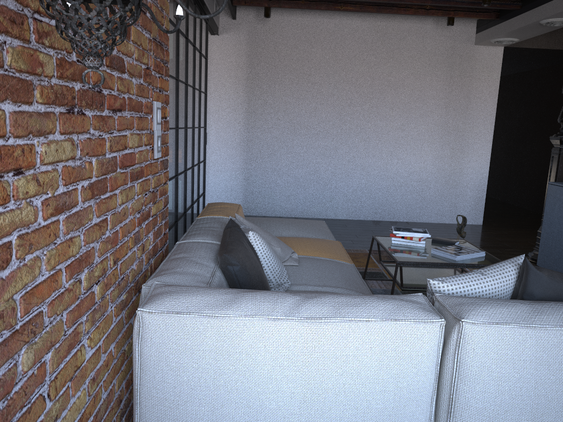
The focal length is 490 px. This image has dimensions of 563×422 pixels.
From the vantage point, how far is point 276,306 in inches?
64.7

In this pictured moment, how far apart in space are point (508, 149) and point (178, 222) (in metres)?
7.47

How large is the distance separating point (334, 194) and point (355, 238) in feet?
4.12

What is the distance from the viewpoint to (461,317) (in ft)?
5.33

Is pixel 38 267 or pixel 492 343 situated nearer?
pixel 38 267

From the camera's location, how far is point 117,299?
1778 millimetres

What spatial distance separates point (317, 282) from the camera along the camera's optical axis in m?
2.68

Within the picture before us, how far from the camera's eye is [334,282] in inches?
107

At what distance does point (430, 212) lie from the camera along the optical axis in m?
6.85

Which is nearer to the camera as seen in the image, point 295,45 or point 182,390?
point 182,390

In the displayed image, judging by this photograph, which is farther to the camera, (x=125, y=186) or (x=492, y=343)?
(x=125, y=186)

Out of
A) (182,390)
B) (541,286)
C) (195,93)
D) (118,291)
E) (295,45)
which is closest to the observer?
(182,390)

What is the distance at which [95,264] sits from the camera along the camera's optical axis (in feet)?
5.02

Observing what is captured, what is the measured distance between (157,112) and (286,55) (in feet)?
14.9

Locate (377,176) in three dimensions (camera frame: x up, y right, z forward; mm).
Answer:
(526, 1334, 6740)

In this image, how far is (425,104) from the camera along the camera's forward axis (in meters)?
6.58

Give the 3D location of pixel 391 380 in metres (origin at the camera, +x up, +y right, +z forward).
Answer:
(-0.55, 0.36, 1.60)

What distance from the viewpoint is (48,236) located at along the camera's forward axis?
3.86 feet

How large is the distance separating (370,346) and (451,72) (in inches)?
228

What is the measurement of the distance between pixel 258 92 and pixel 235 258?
15.6 ft

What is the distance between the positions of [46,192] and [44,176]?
1.6 inches

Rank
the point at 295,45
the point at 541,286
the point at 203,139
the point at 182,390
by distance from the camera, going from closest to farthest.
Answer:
the point at 182,390
the point at 541,286
the point at 203,139
the point at 295,45

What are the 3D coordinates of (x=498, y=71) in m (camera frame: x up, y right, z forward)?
(1.92, 2.90, 6.53)
